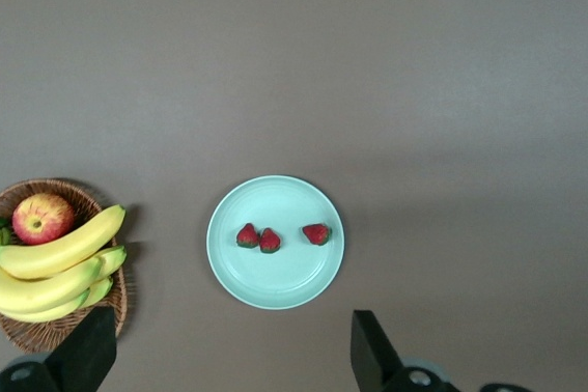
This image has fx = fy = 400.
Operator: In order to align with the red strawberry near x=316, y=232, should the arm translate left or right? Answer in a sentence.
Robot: With respect to the fingers, the red strawberry near x=316, y=232 is located on the right.
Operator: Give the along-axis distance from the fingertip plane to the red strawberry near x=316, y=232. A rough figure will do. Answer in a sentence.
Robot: The forward offset of the red strawberry near x=316, y=232 from the gripper's fingertips along the gripper's pointing direction is 0.41 metres.
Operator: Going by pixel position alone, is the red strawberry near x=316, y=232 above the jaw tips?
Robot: Yes.
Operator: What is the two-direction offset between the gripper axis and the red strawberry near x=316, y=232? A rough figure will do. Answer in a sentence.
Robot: Move the gripper 0.09 metres to the right and 0.05 metres down.
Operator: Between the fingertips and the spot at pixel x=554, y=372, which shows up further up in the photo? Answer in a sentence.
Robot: In the photo, the fingertips appear further up.
